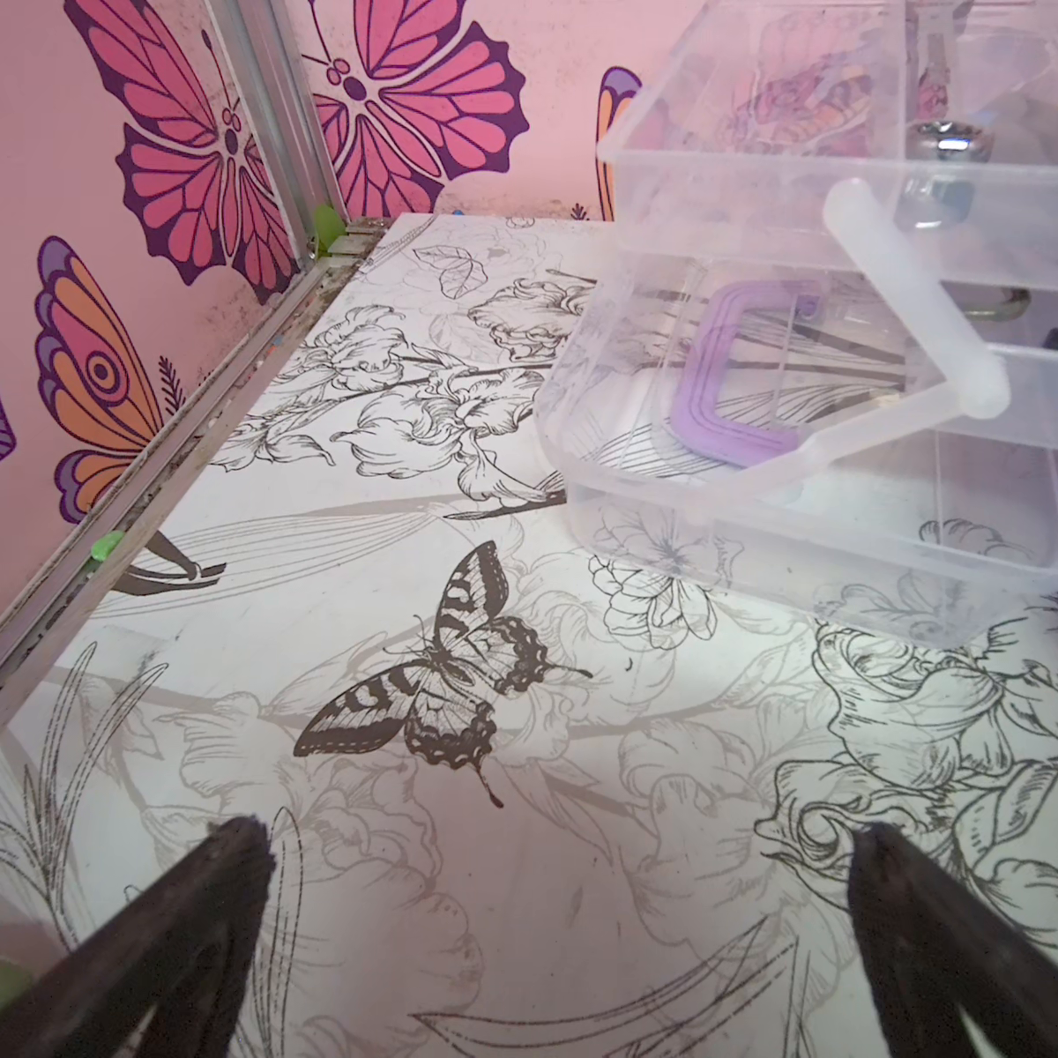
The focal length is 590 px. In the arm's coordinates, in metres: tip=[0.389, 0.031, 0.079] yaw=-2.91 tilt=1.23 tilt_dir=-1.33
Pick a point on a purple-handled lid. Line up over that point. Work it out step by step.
Purple-handled lid: at (731, 383)
Spot straight below the gripper: (576, 946)
Offset right in the picture ≈ 0.078 m
Offset up in the picture ≈ 0.206 m
Picture right, in the arm's axes = (cos(yaw), sin(yaw)) = (cos(-2.91), sin(-2.91)) = (-0.973, -0.230)
Picture up, in the arm's axes = (-sin(yaw), cos(yaw)) = (0.230, -0.973)
Move = offset right × picture right + offset up × picture up = 0.078 × (-0.973, -0.230) + 0.206 × (0.230, -0.973) = (-0.029, -0.218) m
New position = tip + move = (0.389, 0.031) + (-0.029, -0.218) = (0.360, -0.187) m
Length of the move = √((-0.029)² + (-0.218)²) = 0.220 m
Lined up before moving (within 0.02 m)? 0.220 ≥ 0.02, so no
